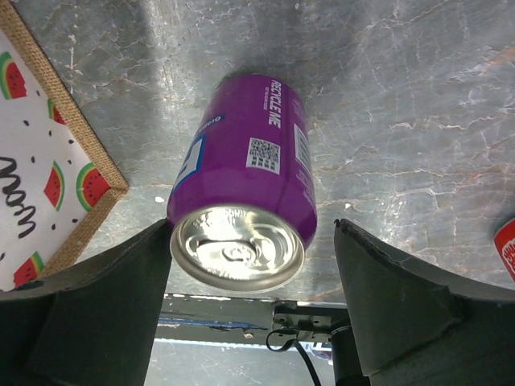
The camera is 19 cm above the table.
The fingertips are 9 cm off the table.
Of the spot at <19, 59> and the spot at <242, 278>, the spot at <242, 278> is higher.
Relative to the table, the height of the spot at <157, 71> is 0 cm.
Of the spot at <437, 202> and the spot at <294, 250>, the spot at <437, 202> is lower.
